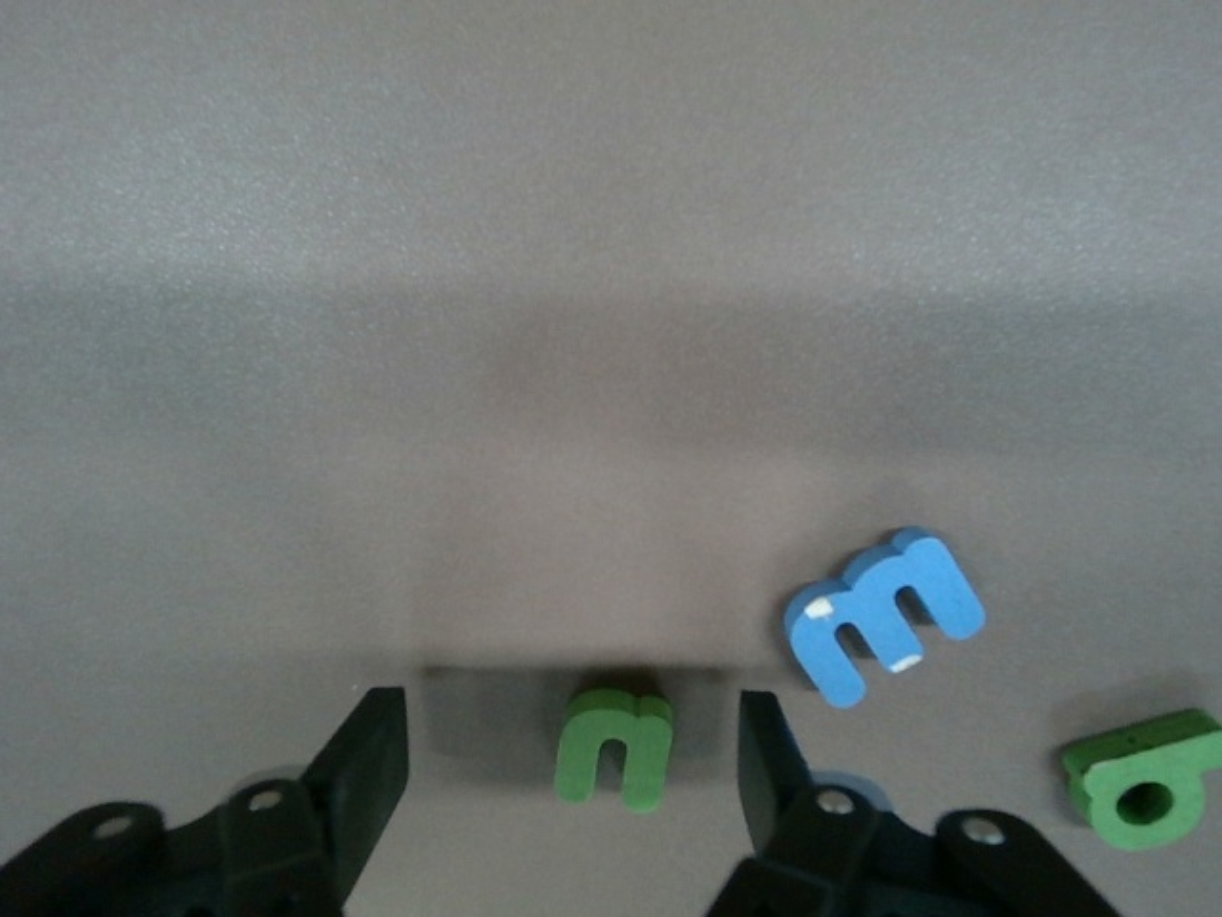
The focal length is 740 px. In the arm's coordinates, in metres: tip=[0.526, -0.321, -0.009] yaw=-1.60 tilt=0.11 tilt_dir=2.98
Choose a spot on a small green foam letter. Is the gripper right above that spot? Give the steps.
Small green foam letter: at (604, 715)
Spot straight below the gripper: (570, 746)
Offset right in the image ≈ 0.008 m
Offset up in the image ≈ 0.013 m
Image right, in the arm's axes = (cos(yaw), sin(yaw)) = (cos(-1.60), sin(-1.60)) = (-0.029, -1.000)
Image up, in the arm's axes = (-sin(yaw), cos(yaw)) = (1.000, -0.029)
Move = offset right * image right + offset up * image up = 0.008 * (-0.029, -1.000) + 0.013 * (1.000, -0.029) = (0.013, -0.008) m
New position = tip + move = (0.526, -0.321) + (0.013, -0.008) = (0.539, -0.329) m
Length of the move = sqrt(0.013^2 + (-0.008)^2) = 0.015 m
Lined up (within 0.02 m)? 0.015 < 0.02, so yes
